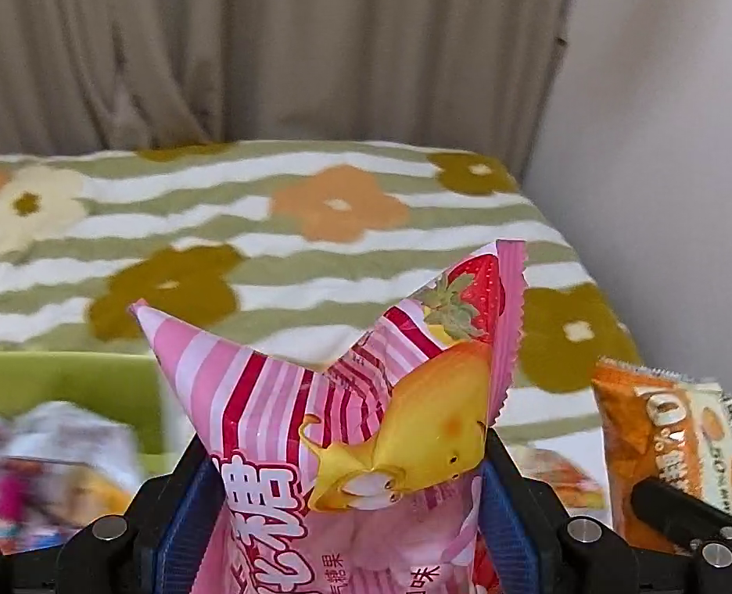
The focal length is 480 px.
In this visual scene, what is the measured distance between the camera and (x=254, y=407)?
0.313 feet

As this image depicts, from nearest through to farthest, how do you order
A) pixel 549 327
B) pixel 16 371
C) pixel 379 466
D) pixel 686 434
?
pixel 379 466, pixel 686 434, pixel 16 371, pixel 549 327

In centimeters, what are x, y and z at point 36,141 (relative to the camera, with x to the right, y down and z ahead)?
(-93.3, -45.2, 108.7)

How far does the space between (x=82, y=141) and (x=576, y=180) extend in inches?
53.77

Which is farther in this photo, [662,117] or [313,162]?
[313,162]

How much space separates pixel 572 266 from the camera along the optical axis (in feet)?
3.204

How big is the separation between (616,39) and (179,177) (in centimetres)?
115.9

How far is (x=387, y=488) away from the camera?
0.091m

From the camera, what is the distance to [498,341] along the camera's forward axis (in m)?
0.105

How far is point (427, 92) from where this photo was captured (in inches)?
51.81

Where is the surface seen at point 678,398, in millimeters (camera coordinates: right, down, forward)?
(142, 45, 182)

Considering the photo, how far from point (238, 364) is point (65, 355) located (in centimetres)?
27.5

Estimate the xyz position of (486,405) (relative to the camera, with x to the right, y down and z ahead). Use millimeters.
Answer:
(27, 24, 102)

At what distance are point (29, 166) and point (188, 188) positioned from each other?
1.661ft

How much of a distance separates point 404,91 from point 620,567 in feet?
4.538

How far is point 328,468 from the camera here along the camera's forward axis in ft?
0.295

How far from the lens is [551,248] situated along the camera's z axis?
40.03 inches

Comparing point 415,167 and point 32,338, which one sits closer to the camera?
point 32,338

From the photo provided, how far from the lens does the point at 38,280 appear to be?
765 millimetres

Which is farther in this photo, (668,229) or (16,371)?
(668,229)

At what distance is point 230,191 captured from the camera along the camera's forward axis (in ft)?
3.386

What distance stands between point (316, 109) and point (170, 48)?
0.440 meters

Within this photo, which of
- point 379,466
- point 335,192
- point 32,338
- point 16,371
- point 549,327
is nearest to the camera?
point 379,466
